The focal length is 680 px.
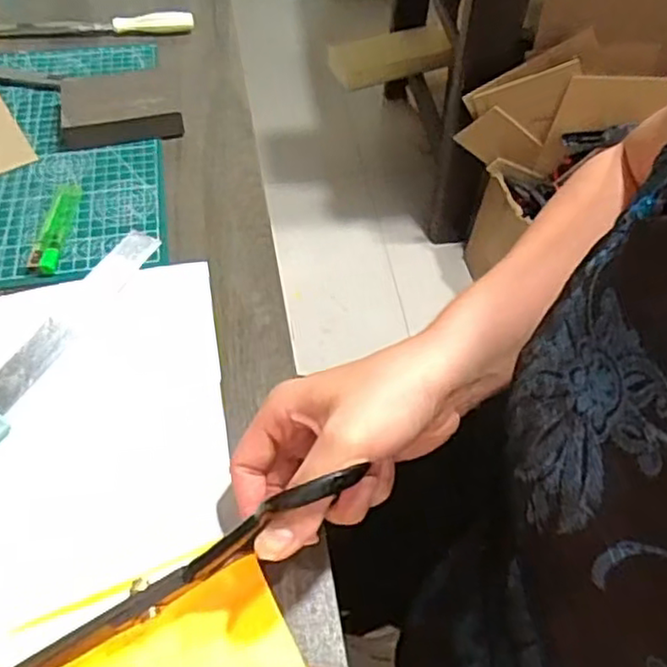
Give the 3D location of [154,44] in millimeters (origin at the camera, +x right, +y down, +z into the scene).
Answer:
(-182, -294, 651)

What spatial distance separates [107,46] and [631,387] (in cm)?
59.2

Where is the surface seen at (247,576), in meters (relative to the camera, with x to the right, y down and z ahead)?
(-0.044, 0.121, 0.366)

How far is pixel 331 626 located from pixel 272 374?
6.01 inches

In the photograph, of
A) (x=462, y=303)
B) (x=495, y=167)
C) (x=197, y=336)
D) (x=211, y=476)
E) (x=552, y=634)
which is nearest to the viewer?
(x=552, y=634)

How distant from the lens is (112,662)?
0.345m

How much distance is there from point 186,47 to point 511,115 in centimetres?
65.4

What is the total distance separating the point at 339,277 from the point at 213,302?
0.968 metres

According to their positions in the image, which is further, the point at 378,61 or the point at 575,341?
the point at 378,61

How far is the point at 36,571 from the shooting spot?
37.2cm

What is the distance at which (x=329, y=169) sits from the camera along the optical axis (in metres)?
1.709

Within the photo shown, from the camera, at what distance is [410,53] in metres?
1.514

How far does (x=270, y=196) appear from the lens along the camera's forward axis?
1.466 m

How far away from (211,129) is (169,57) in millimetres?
139

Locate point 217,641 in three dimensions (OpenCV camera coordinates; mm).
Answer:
(-57, 147, 355)

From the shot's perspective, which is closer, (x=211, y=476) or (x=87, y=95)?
(x=211, y=476)

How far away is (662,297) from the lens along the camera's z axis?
23.8 centimetres

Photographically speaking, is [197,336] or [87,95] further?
[87,95]

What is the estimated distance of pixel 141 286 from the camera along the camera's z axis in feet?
1.553

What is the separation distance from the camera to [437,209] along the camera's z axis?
1450mm

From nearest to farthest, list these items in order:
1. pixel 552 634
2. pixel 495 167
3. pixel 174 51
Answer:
1. pixel 552 634
2. pixel 174 51
3. pixel 495 167

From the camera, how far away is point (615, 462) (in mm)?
260

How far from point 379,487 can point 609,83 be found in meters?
0.992
